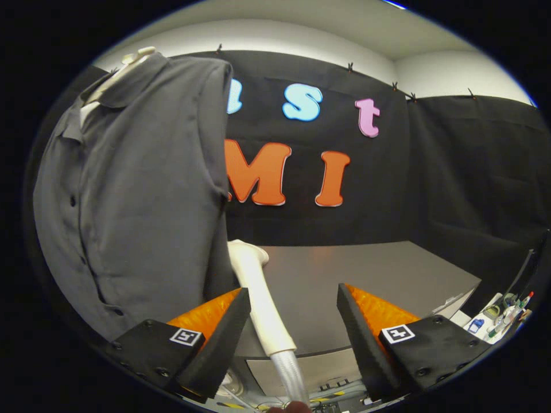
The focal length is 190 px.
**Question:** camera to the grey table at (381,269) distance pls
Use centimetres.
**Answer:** 34.8 cm

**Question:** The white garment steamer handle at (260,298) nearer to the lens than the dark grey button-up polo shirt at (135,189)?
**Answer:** No

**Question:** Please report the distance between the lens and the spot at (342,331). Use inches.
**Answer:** 7.0 in

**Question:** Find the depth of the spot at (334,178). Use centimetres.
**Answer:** 91.6 cm

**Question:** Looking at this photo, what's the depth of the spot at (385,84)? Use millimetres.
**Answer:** 835 mm

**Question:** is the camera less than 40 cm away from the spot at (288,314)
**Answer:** Yes

